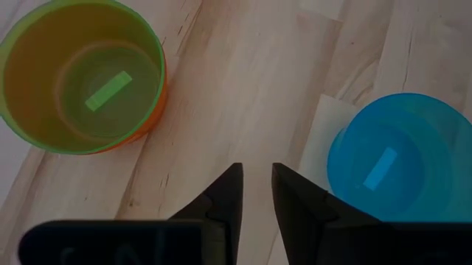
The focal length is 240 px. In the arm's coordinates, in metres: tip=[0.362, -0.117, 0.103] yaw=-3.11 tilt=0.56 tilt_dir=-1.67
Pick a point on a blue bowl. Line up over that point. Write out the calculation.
Blue bowl: pixel (400, 165)
Going straight down, the gripper lands at: (239, 180)
Offset right in the image ≈ 0.157 m
Offset up in the image ≈ 0.014 m
Image right, in the arm's axes = (cos(yaw), sin(yaw)) = (cos(-3.11), sin(-3.11)) = (-1.000, -0.032)
Image up, in the arm's axes = (-sin(yaw), cos(yaw)) = (0.032, -1.000)
Move = offset right · image right + offset up · image up = 0.157 · (-1.000, -0.032) + 0.014 · (0.032, -1.000) = (-0.157, -0.019) m
Target = tip + move = (0.362, -0.117) + (-0.157, -0.019) = (0.205, -0.136) m
Length of the move = √((-0.157)² + (-0.019)²) = 0.158 m
Lined up to begin with (within 0.02 m)? 0.158 ≥ 0.02, so no
